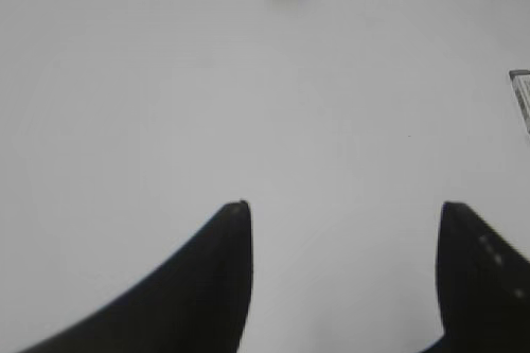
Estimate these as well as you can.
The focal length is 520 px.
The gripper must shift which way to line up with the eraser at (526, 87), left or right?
right
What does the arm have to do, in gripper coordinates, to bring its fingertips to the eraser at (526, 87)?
right 5.7 inches, down 2.3 inches, forward 11.1 inches
